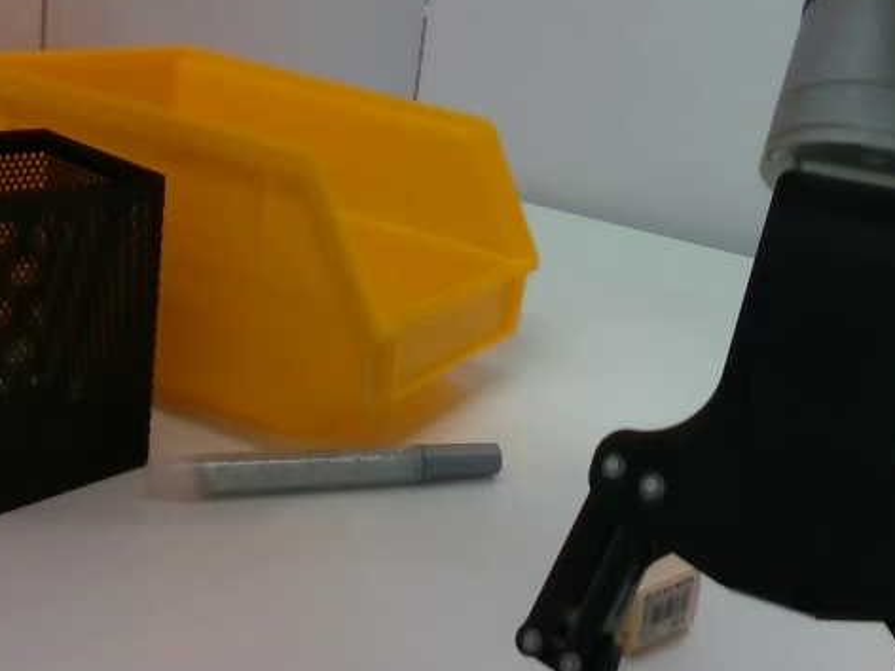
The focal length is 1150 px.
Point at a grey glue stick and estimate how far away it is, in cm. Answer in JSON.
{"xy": [344, 467], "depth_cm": 42.7}
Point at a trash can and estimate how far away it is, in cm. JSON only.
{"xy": [266, 232], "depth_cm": 43.5}
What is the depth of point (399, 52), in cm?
90.8
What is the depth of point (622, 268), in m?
0.774
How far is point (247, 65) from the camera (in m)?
0.578
